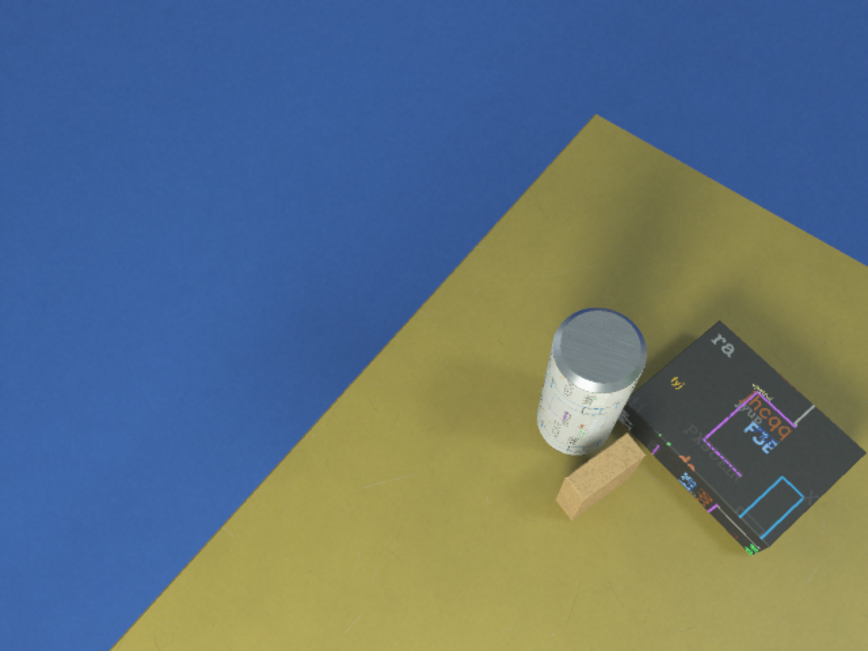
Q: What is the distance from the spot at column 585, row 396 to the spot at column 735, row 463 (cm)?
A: 14
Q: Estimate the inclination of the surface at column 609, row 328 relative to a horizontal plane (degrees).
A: 0
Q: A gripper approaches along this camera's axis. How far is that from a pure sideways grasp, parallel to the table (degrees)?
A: 64
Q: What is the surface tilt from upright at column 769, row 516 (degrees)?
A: 90
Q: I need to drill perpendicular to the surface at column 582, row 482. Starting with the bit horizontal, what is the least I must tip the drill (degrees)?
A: 89
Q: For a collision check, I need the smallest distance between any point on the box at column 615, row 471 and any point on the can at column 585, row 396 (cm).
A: 1
